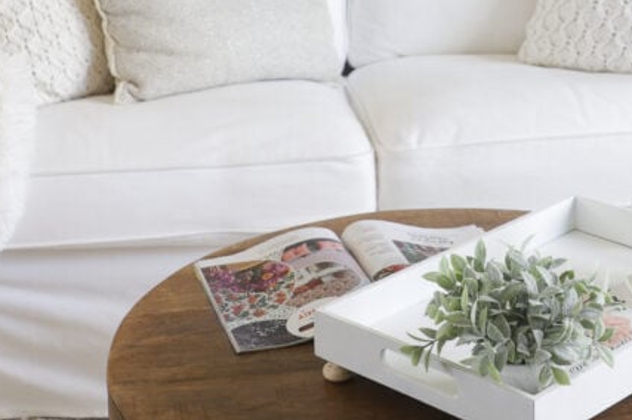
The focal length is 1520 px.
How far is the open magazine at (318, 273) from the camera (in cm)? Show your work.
Edges: (215, 313), (482, 228)
True size ≈ 34.0 cm
Size in pixels = sqrt((482 - 215)^2 + (313 - 228)^2) = 280 px
Distance = focal length * true size / size in pixels = 1520 * 34.0 / 280 = 184.6 cm
